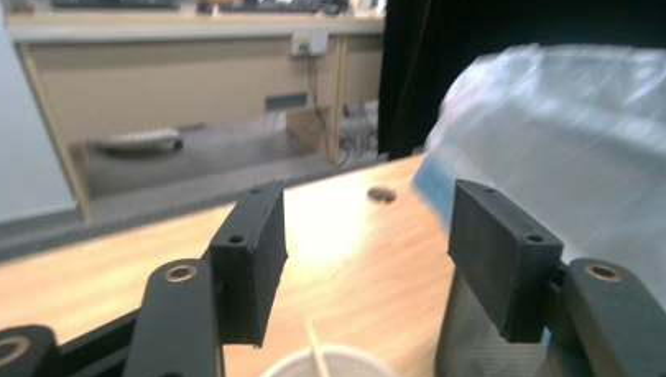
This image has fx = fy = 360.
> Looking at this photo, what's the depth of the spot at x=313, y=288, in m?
Maybe 0.416 m.
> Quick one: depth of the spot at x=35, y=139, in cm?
I'd estimate 120.5 cm.
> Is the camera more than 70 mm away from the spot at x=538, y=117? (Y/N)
Y
